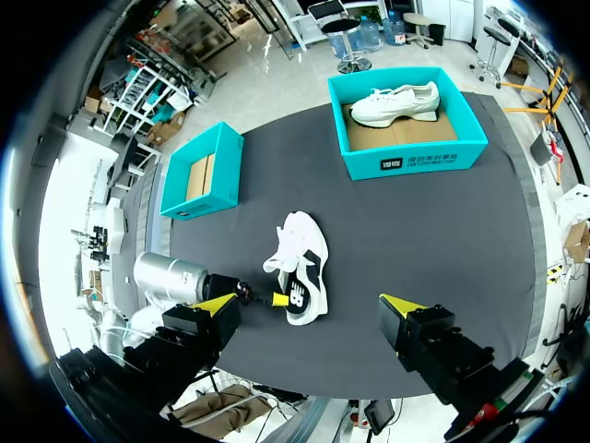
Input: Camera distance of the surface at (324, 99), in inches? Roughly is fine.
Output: 62
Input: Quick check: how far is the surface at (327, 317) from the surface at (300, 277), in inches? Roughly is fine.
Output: 6
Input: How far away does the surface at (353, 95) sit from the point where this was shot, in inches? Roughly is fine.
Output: 20
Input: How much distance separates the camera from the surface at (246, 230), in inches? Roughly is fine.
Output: 24
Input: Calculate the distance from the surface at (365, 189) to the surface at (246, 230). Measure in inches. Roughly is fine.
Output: 16
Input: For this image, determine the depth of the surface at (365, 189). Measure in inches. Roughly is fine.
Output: 20
